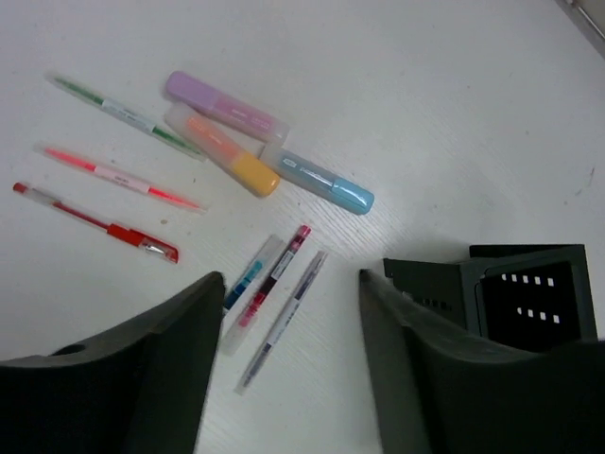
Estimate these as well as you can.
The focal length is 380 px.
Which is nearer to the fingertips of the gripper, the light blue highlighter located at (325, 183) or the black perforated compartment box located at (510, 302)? The light blue highlighter.
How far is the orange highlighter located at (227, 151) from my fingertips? About 0.217 meters.
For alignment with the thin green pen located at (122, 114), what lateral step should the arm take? Left by 0.154 meters.
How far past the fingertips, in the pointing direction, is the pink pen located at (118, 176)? About 0.162 meters.
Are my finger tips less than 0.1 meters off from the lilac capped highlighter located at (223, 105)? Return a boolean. False
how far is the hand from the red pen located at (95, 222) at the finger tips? About 0.247 meters.
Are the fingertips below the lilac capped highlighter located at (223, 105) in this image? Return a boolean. True.
